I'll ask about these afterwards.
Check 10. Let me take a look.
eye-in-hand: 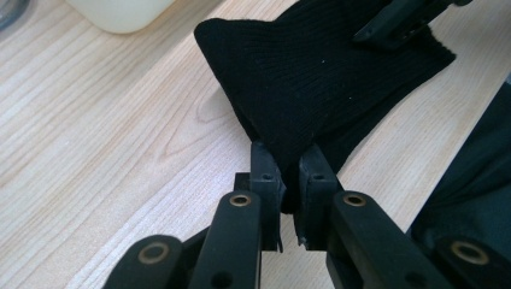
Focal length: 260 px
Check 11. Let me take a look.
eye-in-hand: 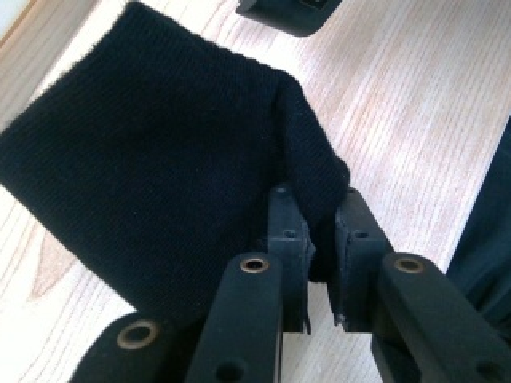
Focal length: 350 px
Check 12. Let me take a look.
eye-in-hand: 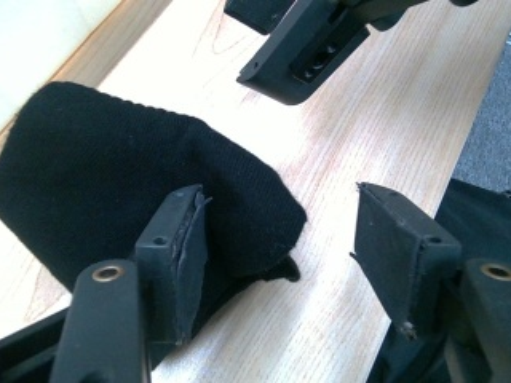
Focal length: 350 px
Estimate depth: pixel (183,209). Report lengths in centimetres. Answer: Roughly 8.1 centimeters.
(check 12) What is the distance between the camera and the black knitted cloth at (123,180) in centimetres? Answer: Roughly 10.5 centimeters.
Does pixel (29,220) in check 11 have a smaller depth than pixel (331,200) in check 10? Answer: Nope.
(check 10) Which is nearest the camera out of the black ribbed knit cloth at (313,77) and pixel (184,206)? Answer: The black ribbed knit cloth at (313,77).
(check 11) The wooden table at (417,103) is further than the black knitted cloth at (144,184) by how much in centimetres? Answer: Roughly 5.5 centimeters.
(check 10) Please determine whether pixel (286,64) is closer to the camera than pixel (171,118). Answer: Yep.
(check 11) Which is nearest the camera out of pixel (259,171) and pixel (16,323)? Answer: Pixel (259,171).
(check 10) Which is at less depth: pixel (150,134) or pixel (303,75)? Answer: Pixel (303,75).
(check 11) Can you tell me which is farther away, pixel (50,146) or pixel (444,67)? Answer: Pixel (444,67).
